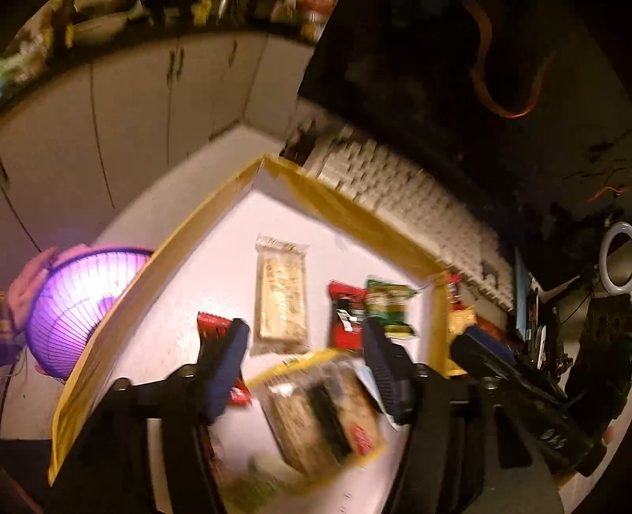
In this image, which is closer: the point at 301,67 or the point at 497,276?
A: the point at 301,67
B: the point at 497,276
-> B
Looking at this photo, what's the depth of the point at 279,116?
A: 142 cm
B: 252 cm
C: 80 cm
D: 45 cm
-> A
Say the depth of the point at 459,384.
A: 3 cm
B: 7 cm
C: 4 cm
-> B
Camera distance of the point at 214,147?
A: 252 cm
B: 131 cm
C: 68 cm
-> B
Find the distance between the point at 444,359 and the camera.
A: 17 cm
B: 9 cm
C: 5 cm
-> A
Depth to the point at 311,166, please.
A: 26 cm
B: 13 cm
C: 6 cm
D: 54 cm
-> A
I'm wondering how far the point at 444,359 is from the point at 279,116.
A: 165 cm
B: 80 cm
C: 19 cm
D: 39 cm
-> A
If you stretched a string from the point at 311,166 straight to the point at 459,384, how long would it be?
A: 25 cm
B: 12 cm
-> A
